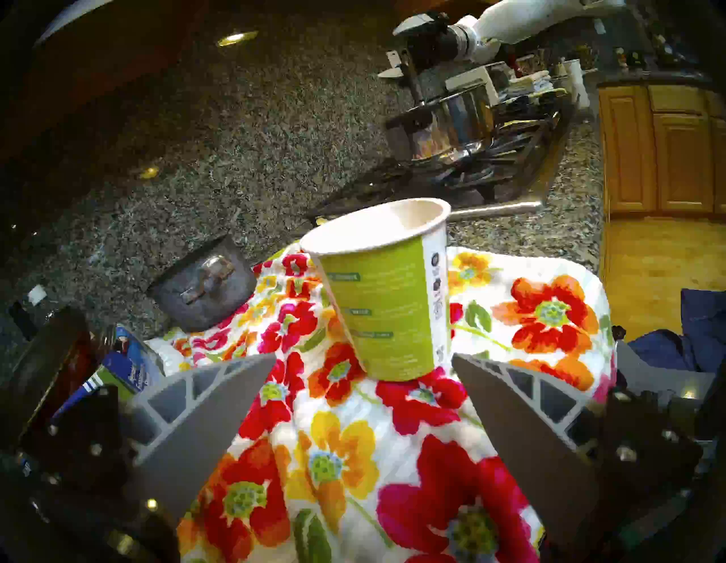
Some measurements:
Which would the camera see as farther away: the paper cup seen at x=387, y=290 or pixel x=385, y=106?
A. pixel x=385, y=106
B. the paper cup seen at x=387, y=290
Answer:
A
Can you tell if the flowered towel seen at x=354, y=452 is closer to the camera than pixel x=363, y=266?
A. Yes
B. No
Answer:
B
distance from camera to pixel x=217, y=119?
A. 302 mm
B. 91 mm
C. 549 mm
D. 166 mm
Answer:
C
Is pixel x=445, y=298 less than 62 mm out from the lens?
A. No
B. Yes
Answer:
A
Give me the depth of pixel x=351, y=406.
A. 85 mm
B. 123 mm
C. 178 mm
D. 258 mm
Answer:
C
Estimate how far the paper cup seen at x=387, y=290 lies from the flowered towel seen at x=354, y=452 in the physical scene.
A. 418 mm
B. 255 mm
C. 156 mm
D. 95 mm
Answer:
D
